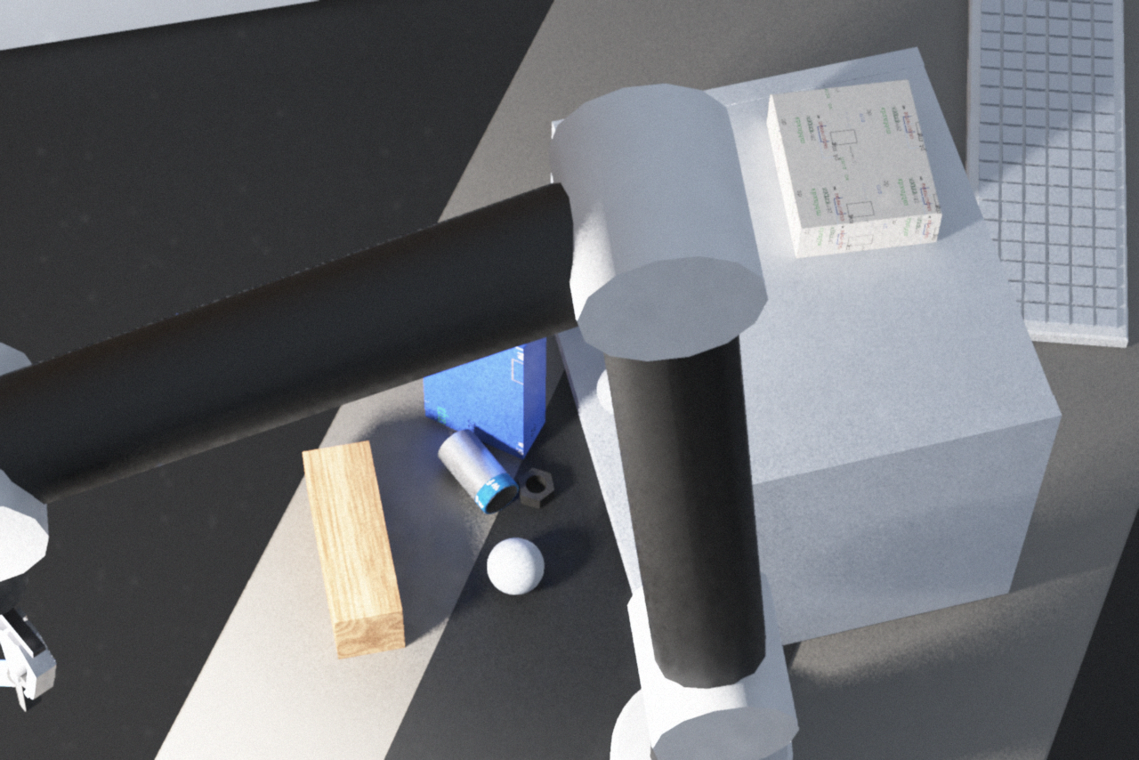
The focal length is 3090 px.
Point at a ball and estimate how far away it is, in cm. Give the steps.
Position in the image: (515, 566)
Opposite edges: (516, 538), (516, 594)
Size in the image = 594 - 538 = 56 px
True size ~ 4.1 cm
Distance = focal length * true size / size in the image = 3090 * 4.1 / 56 = 226.2 cm
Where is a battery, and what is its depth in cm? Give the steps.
Position in the image: (478, 471)
Opposite edges: (449, 437), (506, 504)
Size in the image = sqrt((506 - 449)**2 + (504 - 437)**2) = 88 px
True size ~ 6.8 cm
Distance = focal length * true size / size in the image = 3090 * 6.8 / 88 = 238.8 cm
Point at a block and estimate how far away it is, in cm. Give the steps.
Position in the image: (354, 550)
Opposite edges: (335, 446), (373, 652)
Size in the image = sqrt((373 - 335)**2 + (652 - 446)**2) = 209 px
True size ~ 15.8 cm
Distance = focal length * true size / size in the image = 3090 * 15.8 / 209 = 233.6 cm
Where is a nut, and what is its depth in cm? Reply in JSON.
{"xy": [537, 479], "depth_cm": 238.5}
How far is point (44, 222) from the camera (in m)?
3.260
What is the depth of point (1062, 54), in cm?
259.2
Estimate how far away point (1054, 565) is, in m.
2.363
